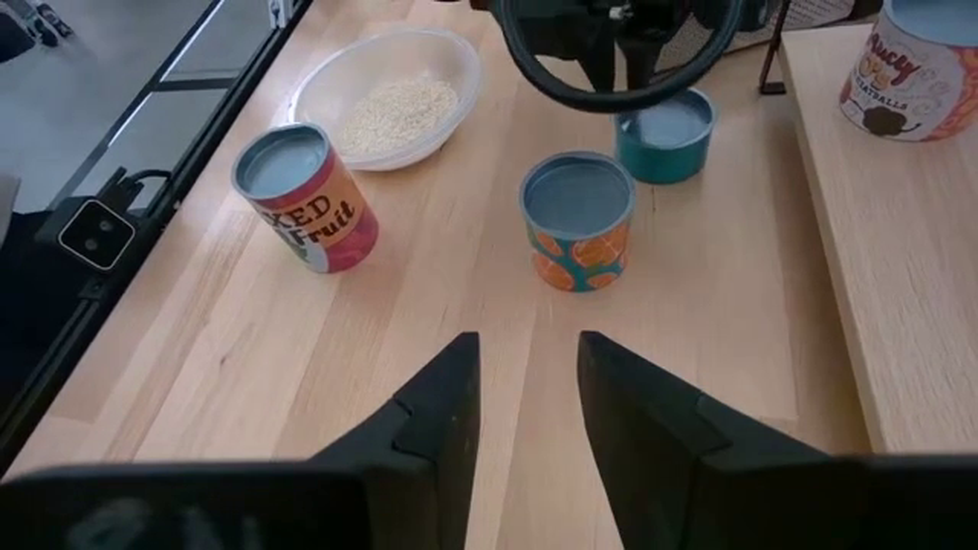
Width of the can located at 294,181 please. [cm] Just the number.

5.9

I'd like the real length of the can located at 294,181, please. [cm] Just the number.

10.3

